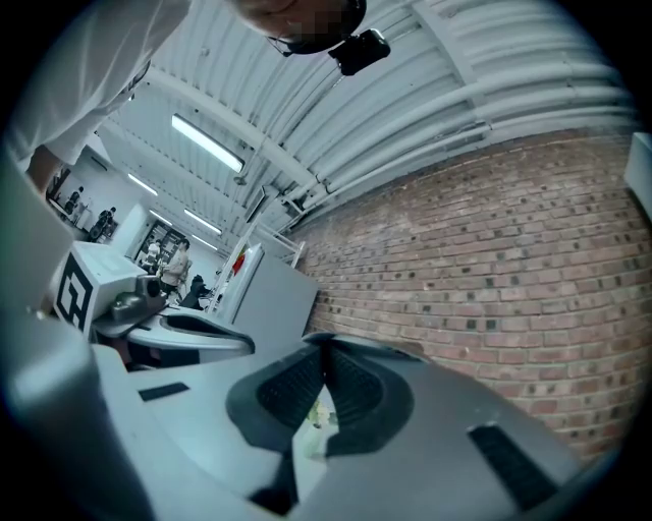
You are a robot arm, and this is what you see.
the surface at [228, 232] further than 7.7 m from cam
no
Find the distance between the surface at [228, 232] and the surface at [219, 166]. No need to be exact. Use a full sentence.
The surface at [228, 232] and the surface at [219, 166] sit about 2.6 m from each other.
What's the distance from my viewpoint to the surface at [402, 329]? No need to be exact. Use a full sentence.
From where the picture was taken, the surface at [402, 329] is about 0.6 m away.
